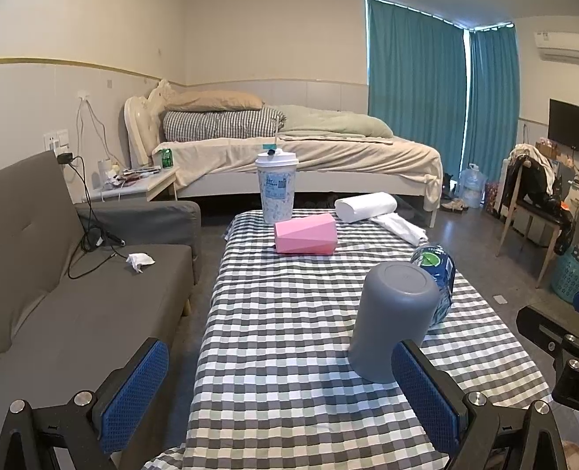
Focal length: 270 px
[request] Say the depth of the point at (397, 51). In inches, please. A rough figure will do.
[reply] It's 105 inches away.
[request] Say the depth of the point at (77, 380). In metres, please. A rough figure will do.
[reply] The point at (77, 380) sits about 0.38 metres away.
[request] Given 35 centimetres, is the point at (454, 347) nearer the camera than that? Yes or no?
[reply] Yes
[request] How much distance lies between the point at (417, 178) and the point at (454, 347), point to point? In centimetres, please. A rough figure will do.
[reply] Just about 170 centimetres.
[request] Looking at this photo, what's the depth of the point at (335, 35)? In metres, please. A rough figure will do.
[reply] Around 2.58 metres.
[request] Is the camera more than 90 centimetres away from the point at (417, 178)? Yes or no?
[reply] Yes
